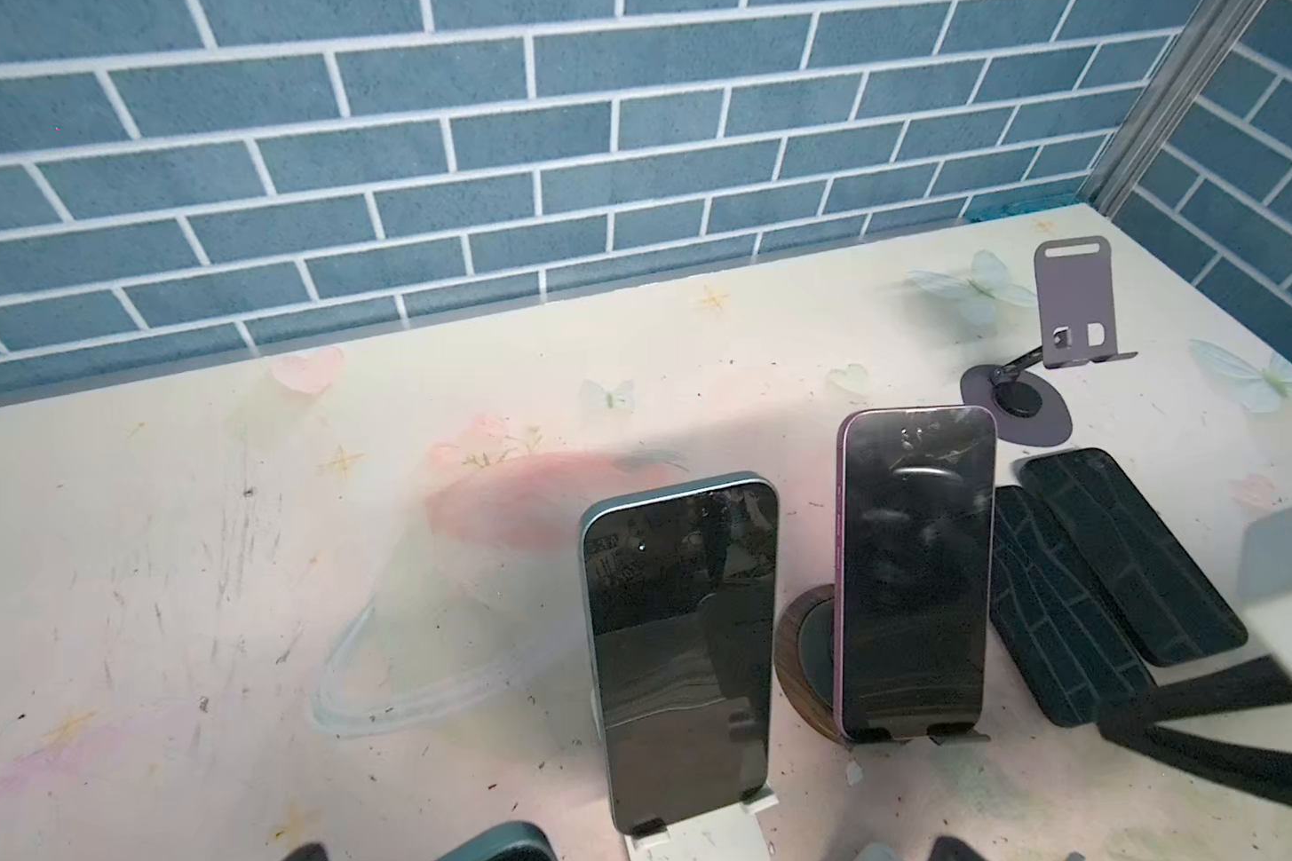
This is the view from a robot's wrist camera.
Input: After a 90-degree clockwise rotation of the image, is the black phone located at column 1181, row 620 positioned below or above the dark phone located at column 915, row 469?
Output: below
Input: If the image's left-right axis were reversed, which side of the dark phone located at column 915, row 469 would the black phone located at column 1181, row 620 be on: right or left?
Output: left
